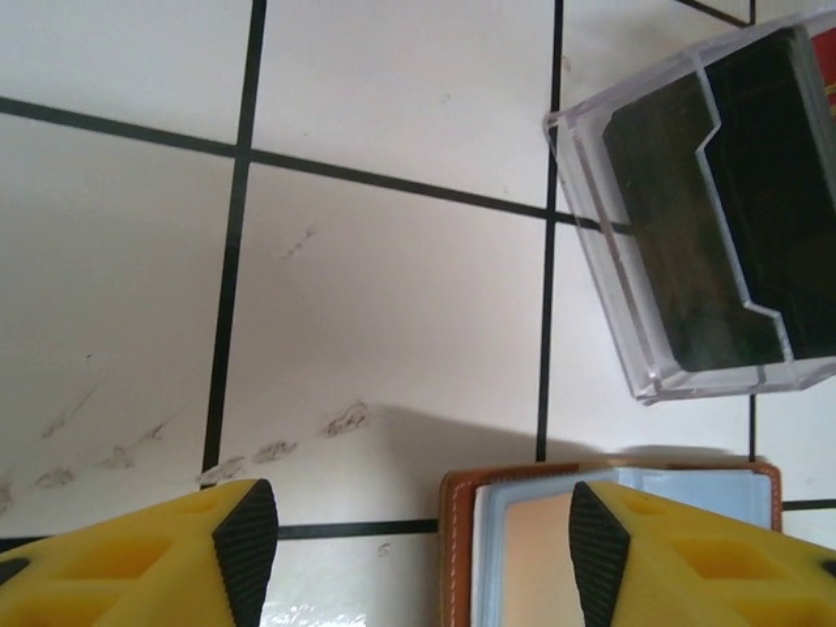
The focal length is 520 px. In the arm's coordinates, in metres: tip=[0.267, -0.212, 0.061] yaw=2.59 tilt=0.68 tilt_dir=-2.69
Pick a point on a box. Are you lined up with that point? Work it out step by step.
Box: pixel (626, 327)
Spot straight below the gripper: (343, 456)
Offset right in the image ~ 0.102 m
Offset up in the image ~ 0.039 m
Image right, in the arm's axes = (cos(yaw), sin(yaw)) = (cos(2.59), sin(2.59)) = (-0.852, 0.524)
Image up, in the arm's axes = (-sin(yaw), cos(yaw)) = (-0.524, -0.852)
Move = offset right * image right + offset up * image up = 0.102 * (-0.852, 0.524) + 0.039 * (-0.524, -0.852) = (-0.107, 0.020) m
New position = tip + move = (0.267, -0.212) + (-0.107, 0.020) = (0.160, -0.192) m
Distance to move = sqrt((-0.107)**2 + 0.020**2) = 0.109 m
Lined up (within 0.02 m)? 0.109 >= 0.02, so no
